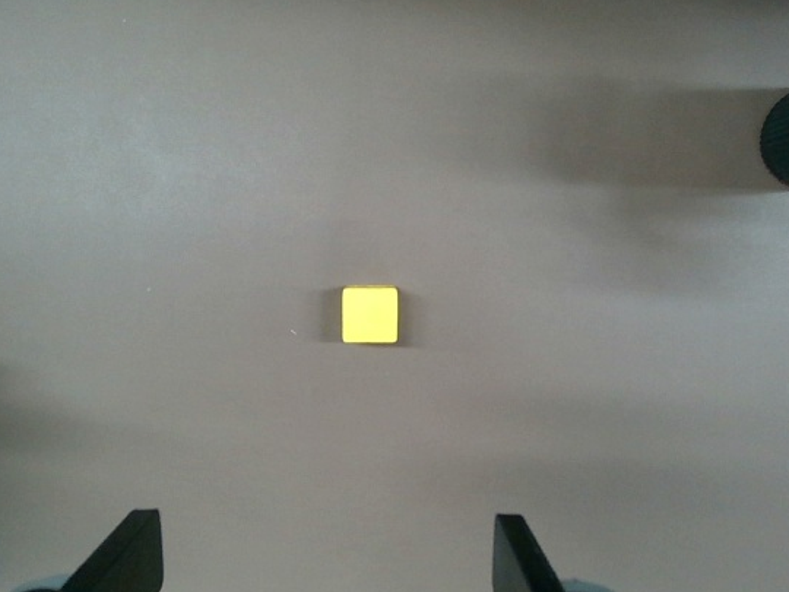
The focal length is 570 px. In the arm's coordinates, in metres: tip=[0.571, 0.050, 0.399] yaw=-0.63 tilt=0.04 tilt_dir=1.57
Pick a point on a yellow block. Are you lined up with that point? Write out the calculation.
Yellow block: pixel (368, 306)
Spot straight below the gripper: (364, 346)
Gap right in the picture ≈ 0.006 m
Gap up in the picture ≈ 0.044 m
Picture right, in the arm's axes = (cos(yaw), sin(yaw)) = (cos(-0.63), sin(-0.63)) = (0.808, -0.589)
Picture up, in the arm's axes = (-sin(yaw), cos(yaw)) = (0.589, 0.808)
Move = gap right × picture right + gap up × picture up = 0.006 × (0.808, -0.589) + 0.044 × (0.589, 0.808) = (0.031, 0.032) m
Goal = tip + move = (0.571, 0.050) + (0.031, 0.032) = (0.602, 0.082) m
Distance to move = √(0.031² + 0.032²) = 0.045 m
Lined up (within 0.02 m)? 0.045 ≥ 0.02, so no
